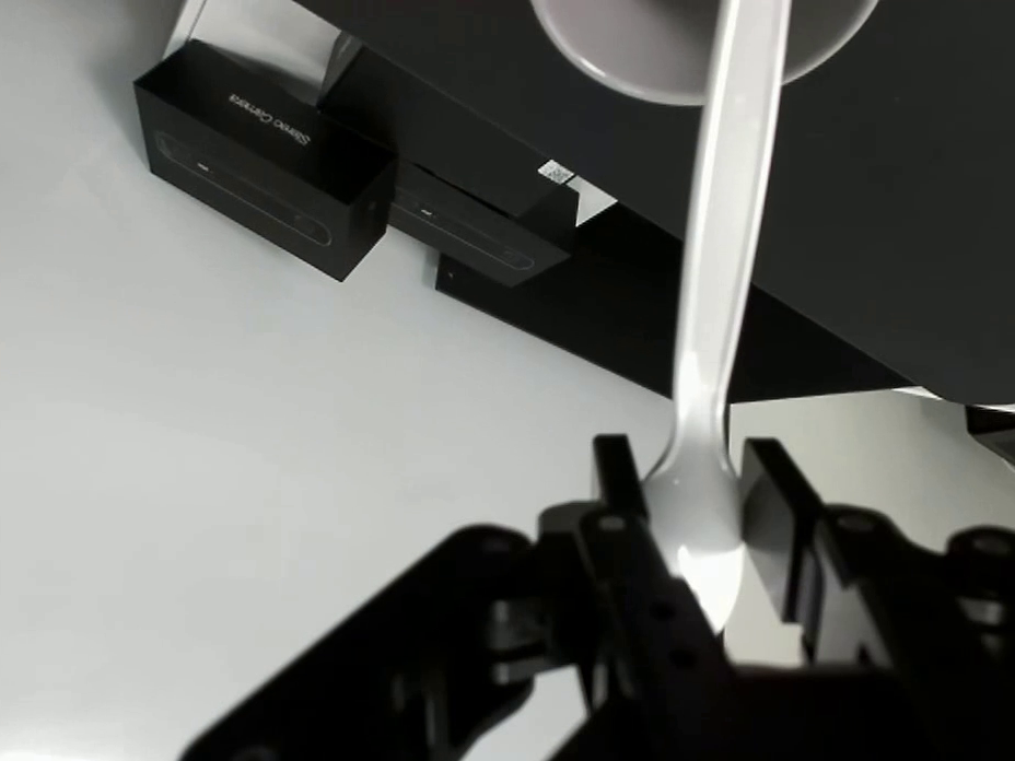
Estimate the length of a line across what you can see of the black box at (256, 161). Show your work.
Actual size ≈ 12.0 cm
Edges: (226, 214), (294, 98)
Size in the image = √((294 − 226)² + (214 − 98)²) = 134 px
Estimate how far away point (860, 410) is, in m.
1.504
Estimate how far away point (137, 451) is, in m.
0.687
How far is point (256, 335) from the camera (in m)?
0.764
